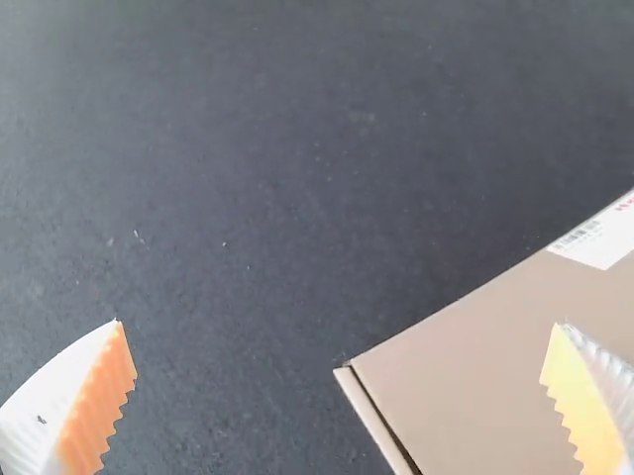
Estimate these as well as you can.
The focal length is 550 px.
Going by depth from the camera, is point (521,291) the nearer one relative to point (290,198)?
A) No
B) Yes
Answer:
B
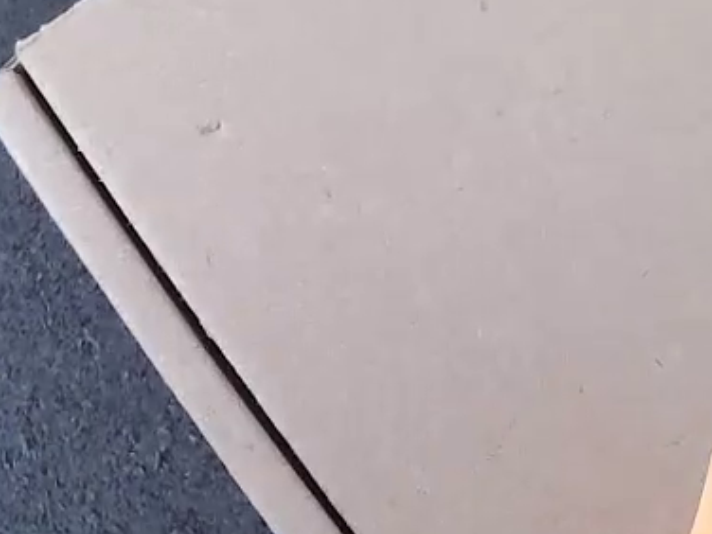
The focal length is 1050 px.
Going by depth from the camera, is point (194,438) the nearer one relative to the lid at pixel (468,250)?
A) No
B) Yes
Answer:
A
